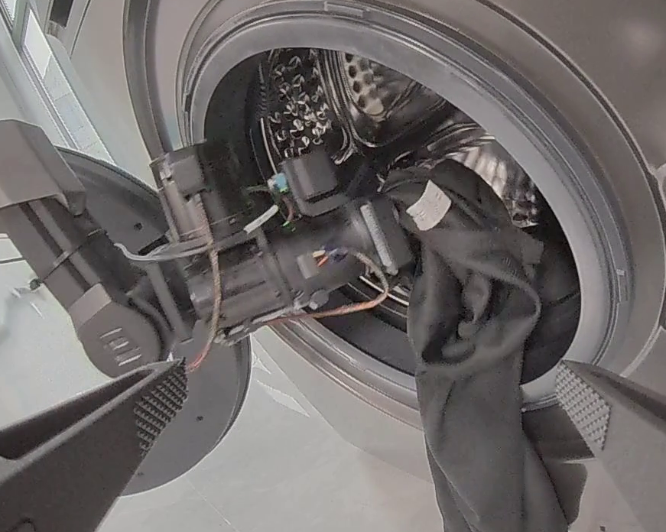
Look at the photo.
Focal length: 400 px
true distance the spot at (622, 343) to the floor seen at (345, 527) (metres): 0.562
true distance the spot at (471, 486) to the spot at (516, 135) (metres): 0.255
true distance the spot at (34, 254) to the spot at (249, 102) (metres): 0.188
